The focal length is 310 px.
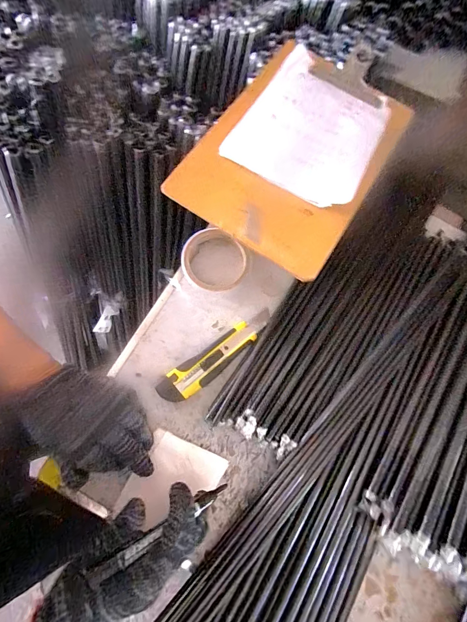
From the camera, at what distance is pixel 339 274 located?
16.52 inches

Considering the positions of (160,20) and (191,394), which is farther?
(160,20)

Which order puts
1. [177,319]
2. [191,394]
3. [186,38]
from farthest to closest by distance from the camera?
[186,38]
[177,319]
[191,394]

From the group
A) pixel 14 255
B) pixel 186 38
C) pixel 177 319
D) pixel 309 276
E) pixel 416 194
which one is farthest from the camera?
pixel 14 255

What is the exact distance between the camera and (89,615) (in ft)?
0.80

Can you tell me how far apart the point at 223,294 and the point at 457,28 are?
0.65 metres

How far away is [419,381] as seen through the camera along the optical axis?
0.38m

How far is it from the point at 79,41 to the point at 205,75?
251mm

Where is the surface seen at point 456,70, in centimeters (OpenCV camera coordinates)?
(42.9, -46.2, 59.5)

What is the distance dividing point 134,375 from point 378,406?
30.2 centimetres

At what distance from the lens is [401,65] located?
1.927ft

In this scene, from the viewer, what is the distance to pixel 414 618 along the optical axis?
1.138 ft

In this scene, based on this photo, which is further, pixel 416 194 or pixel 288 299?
pixel 416 194

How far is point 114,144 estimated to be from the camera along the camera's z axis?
0.58 meters

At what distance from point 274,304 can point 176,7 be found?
0.58 metres

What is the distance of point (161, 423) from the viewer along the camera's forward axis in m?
0.38

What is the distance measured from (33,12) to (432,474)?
96.3 centimetres

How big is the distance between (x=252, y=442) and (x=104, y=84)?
68.4 cm

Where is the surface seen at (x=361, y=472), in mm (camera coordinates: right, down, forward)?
(146, 185, 354)

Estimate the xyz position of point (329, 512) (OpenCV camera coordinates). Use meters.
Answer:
(0.105, 0.221, 0.340)

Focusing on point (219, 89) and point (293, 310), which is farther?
point (219, 89)

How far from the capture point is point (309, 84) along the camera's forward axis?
0.39 m

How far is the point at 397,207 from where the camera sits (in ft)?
1.48
